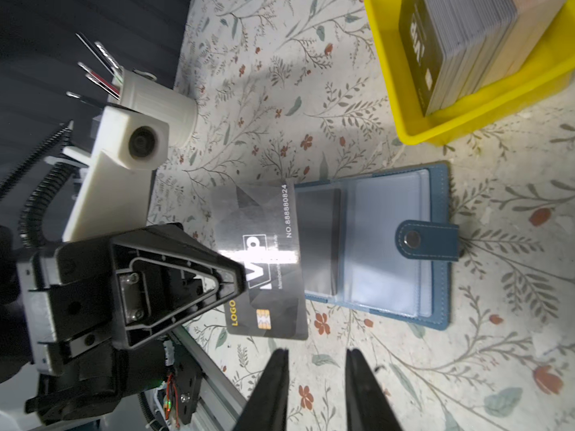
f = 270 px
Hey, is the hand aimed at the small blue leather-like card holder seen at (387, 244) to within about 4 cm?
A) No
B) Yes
A)
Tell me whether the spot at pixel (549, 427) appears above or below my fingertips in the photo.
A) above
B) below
B)
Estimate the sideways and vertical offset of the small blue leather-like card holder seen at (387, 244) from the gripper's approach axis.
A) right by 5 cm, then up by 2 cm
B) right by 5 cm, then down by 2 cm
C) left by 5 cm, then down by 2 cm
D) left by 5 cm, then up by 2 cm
B)
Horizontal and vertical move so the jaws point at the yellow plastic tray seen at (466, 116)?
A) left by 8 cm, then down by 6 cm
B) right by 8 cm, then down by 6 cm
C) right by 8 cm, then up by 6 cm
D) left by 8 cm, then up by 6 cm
C)
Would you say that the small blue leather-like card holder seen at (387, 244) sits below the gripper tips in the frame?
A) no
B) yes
A)
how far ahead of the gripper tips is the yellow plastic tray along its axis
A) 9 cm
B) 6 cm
A)
